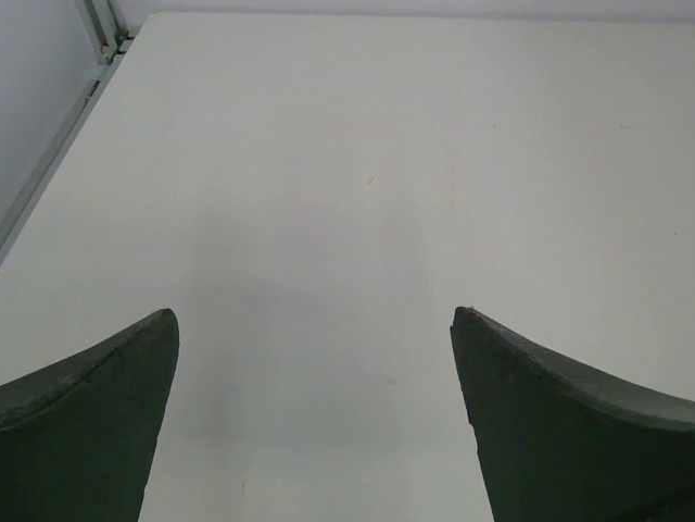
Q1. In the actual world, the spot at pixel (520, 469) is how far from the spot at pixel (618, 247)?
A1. From the spot at pixel (520, 469) to the spot at pixel (618, 247) it is 26.0 cm.

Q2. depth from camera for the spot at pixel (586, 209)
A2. From where the picture was taken, the spot at pixel (586, 209) is about 33.6 cm away.

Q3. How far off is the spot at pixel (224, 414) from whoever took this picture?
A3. Measured from the camera, the spot at pixel (224, 414) is 23.8 cm away.

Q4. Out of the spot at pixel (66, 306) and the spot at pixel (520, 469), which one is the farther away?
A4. Checking the spot at pixel (66, 306) against the spot at pixel (520, 469), the farther from the camera turns out to be the spot at pixel (66, 306).

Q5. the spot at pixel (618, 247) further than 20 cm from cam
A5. yes

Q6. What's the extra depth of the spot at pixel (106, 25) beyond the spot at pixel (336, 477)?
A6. The distance from the camera to the spot at pixel (106, 25) exceeds that to the spot at pixel (336, 477) by 27.2 cm.

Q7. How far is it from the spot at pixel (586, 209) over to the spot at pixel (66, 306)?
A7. The actual distance between the spot at pixel (586, 209) and the spot at pixel (66, 306) is close to 35.0 cm.

